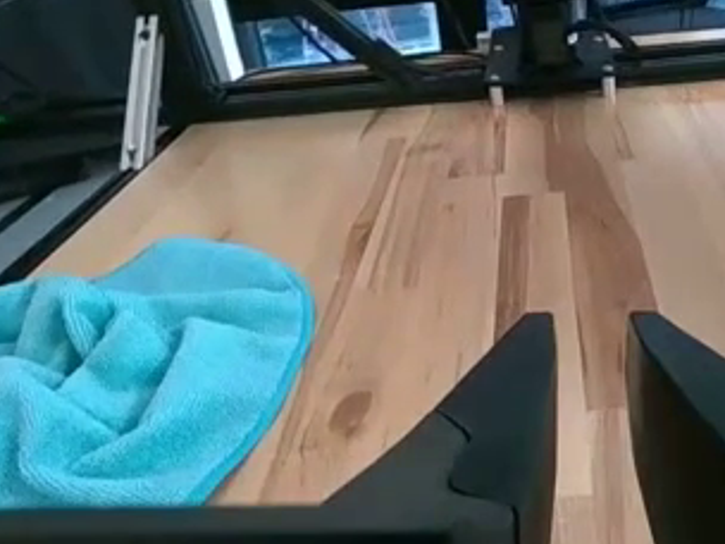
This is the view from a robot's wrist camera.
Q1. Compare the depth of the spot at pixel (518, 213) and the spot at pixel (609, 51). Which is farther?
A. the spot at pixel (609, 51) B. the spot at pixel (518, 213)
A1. A. the spot at pixel (609, 51)

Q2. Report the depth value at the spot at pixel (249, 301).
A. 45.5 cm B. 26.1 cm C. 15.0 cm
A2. A. 45.5 cm

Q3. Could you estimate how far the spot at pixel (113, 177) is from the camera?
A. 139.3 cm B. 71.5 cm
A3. B. 71.5 cm

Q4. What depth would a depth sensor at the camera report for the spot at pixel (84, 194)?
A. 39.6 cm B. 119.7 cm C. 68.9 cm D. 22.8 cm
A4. C. 68.9 cm

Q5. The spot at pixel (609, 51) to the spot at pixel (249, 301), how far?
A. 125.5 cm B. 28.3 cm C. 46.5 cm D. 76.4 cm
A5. C. 46.5 cm

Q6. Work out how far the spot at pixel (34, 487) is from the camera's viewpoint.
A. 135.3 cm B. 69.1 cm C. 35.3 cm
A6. C. 35.3 cm

